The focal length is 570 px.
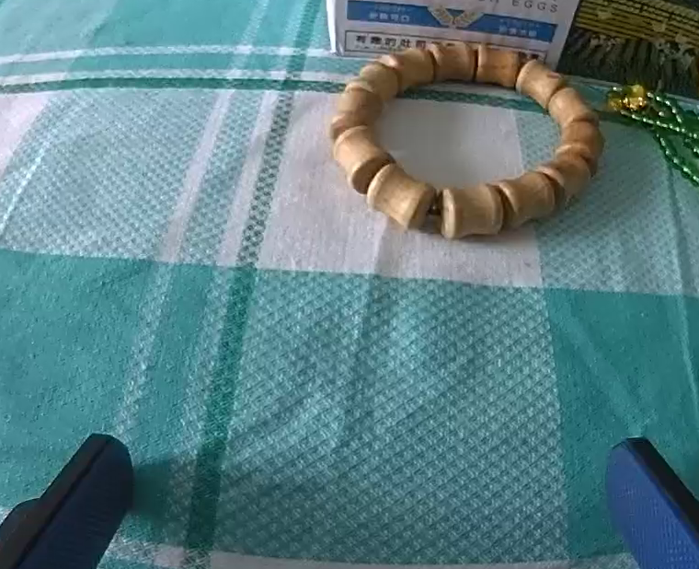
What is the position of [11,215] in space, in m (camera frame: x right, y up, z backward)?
(-0.104, 0.021, -0.151)

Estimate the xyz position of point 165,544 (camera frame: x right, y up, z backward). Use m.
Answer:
(-0.038, -0.054, -0.105)

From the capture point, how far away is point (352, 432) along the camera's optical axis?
12.1 centimetres

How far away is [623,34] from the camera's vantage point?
0.18 m

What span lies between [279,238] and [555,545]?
0.10 meters

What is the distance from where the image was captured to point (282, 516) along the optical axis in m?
0.11

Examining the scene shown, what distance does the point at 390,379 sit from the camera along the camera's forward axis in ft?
0.42

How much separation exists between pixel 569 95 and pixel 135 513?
176mm

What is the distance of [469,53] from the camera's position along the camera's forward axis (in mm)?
185

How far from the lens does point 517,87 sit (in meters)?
0.19

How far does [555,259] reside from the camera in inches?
5.94

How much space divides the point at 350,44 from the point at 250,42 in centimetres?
4.0

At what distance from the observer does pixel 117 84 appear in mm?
188

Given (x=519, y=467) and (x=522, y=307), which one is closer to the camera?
(x=519, y=467)

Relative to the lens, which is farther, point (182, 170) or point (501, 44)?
point (501, 44)

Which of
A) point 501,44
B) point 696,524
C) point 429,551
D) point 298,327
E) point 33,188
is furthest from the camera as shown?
point 501,44

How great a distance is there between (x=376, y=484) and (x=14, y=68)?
0.698 feet

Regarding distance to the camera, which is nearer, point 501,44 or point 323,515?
point 323,515

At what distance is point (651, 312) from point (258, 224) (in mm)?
112

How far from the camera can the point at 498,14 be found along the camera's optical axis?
180 millimetres

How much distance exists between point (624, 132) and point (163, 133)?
0.16 meters

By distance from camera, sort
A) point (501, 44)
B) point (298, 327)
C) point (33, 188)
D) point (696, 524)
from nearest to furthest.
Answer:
point (696, 524), point (298, 327), point (33, 188), point (501, 44)

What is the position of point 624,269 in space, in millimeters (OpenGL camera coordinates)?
(79, 4, -150)
